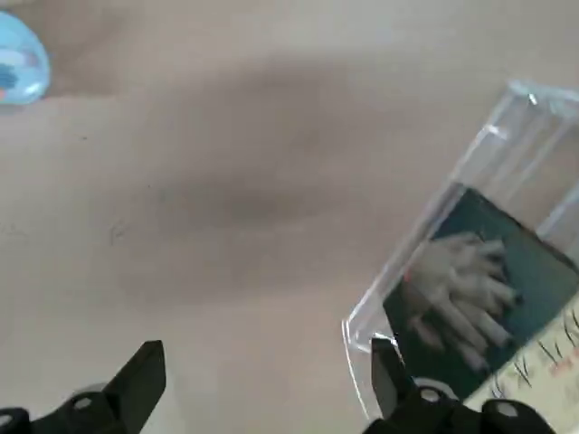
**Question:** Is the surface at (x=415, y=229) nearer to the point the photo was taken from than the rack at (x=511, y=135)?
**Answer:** no

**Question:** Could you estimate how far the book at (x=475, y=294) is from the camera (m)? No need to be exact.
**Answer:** approx. 0.29 m

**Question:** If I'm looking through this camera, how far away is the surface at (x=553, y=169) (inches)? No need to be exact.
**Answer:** approx. 13 in

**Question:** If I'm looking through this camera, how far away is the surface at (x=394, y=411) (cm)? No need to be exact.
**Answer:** approx. 9 cm

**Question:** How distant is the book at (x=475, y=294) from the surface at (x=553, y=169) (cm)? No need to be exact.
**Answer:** approx. 16 cm

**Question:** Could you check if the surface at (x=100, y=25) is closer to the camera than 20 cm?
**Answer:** no

